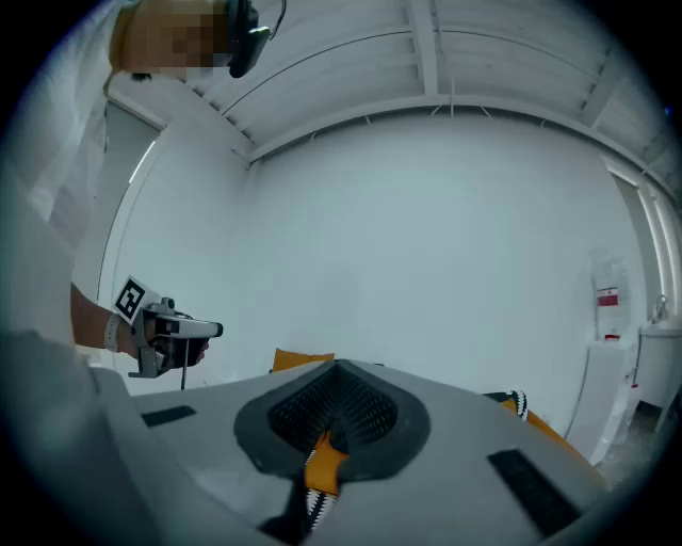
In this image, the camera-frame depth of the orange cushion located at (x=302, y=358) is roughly 86.1 cm.
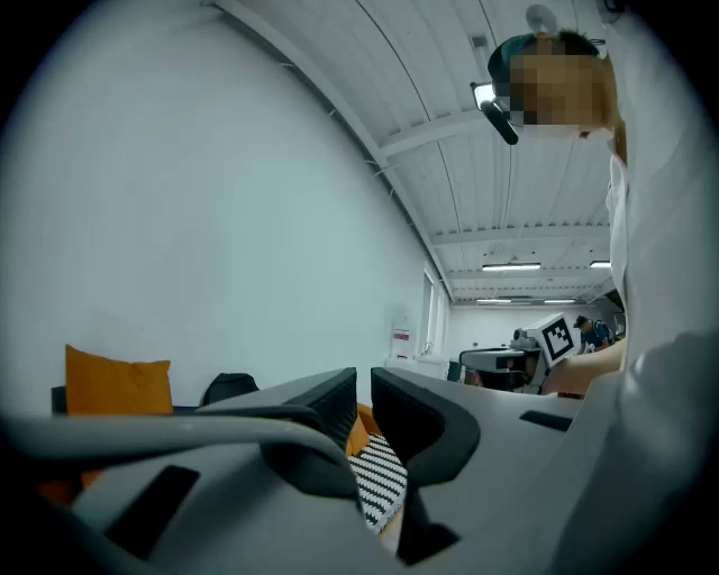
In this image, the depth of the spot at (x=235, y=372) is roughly 57.4 cm.
